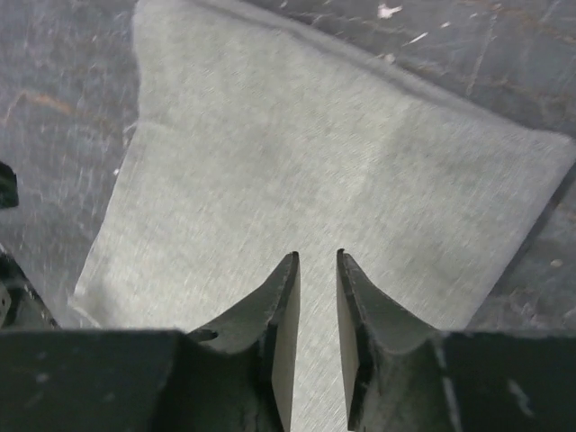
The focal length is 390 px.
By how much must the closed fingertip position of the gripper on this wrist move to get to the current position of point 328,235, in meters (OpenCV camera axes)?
(0.011, -0.007, 0.064)

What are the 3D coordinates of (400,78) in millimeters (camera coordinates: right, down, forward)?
(56, -68, 189)

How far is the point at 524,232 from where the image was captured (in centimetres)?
16.3

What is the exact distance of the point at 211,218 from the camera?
258 millimetres

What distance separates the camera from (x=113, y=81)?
30.8 cm

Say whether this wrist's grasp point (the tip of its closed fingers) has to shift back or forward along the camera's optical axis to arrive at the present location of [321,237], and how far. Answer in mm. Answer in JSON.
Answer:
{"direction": "forward", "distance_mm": 67}

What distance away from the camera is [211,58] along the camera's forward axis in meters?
0.253

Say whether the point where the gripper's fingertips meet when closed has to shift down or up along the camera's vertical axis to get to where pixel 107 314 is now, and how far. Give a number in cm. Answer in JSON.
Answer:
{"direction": "down", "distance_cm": 6.2}

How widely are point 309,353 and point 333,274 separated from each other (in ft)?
0.165

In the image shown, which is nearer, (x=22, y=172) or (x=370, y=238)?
(x=370, y=238)

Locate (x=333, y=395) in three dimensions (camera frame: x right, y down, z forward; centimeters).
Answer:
(2.6, 10.1, 21.6)

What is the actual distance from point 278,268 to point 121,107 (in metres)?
0.238

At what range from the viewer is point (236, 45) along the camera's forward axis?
9.54 inches

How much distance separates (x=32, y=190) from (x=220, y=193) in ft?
0.746

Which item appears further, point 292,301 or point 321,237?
point 321,237

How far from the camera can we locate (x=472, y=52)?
0.171 metres

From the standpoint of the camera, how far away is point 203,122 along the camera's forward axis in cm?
25.8

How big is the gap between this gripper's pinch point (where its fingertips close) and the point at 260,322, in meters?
0.069

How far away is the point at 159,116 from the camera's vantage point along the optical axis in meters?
0.281

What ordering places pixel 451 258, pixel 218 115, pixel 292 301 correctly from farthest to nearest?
pixel 218 115
pixel 451 258
pixel 292 301

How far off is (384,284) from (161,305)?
0.560 feet

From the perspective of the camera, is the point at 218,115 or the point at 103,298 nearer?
the point at 218,115

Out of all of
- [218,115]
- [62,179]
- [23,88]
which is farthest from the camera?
[23,88]

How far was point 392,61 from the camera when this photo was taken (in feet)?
0.627

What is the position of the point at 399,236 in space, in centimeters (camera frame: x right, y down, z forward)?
(5.6, 1.0, 19.3)

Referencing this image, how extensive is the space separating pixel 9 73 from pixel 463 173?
419 millimetres

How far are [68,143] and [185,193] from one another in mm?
144
